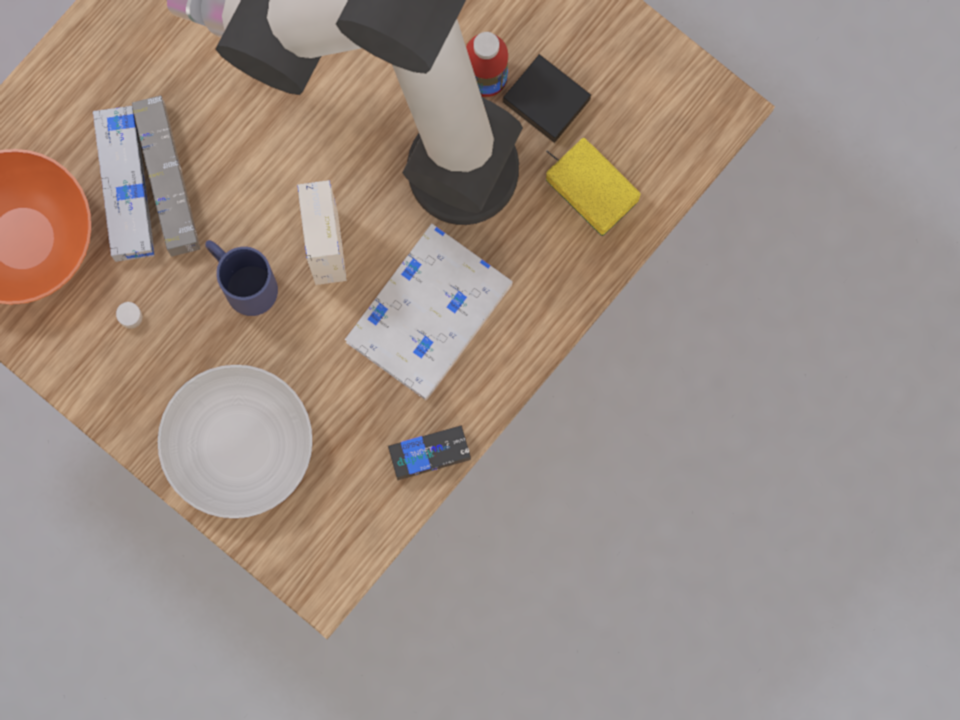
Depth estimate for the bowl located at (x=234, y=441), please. About 3.19 m.
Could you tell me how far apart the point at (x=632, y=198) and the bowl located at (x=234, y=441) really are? About 0.57 m.
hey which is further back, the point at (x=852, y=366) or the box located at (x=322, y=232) The point at (x=852, y=366).
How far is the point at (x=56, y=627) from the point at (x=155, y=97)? About 1.04 m.
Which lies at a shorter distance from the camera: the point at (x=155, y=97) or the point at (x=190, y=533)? The point at (x=155, y=97).
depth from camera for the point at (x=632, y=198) About 3.20 m.
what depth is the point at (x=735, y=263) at About 4.01 m.
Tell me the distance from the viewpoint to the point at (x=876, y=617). About 3.92 m.
